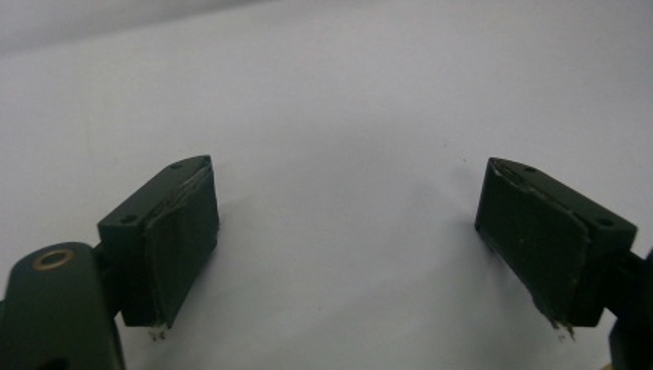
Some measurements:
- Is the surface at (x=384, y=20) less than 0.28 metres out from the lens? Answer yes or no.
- Yes
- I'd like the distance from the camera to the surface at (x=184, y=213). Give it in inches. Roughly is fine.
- 3 inches
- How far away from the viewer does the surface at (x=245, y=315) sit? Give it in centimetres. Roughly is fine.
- 9 centimetres
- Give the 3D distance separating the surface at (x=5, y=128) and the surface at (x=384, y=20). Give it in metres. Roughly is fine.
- 0.17 metres
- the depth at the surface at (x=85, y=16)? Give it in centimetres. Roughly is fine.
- 17 centimetres
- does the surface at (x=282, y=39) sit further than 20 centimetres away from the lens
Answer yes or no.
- No
